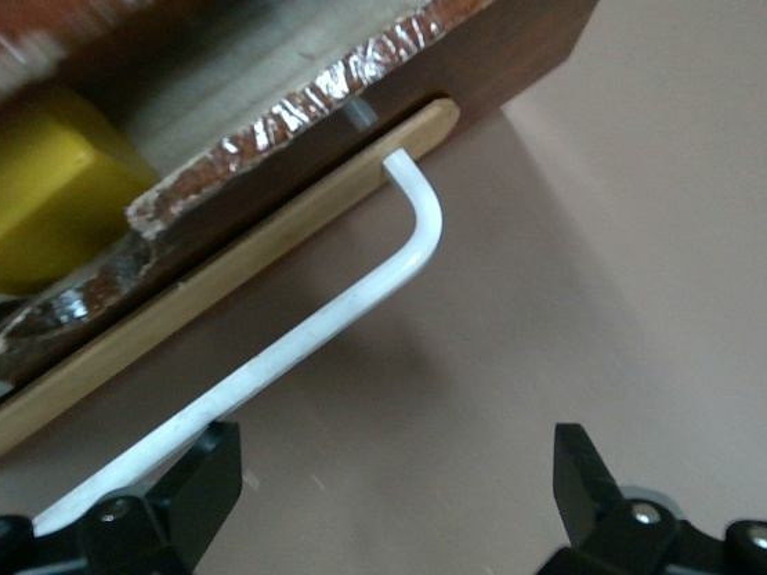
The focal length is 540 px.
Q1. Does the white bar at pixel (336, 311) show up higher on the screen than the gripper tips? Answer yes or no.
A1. Yes.

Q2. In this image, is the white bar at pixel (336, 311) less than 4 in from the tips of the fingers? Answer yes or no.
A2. Yes.

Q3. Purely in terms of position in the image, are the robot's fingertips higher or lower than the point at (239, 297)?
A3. Lower.

